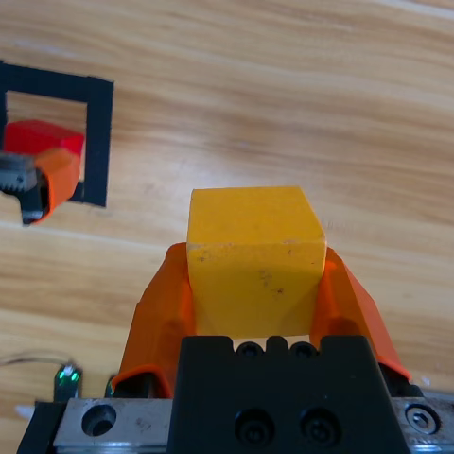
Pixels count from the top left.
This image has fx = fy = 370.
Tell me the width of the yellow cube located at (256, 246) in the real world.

1.7 in

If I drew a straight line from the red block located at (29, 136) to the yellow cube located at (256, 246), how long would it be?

8.5 in

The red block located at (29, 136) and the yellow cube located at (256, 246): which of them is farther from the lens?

The red block

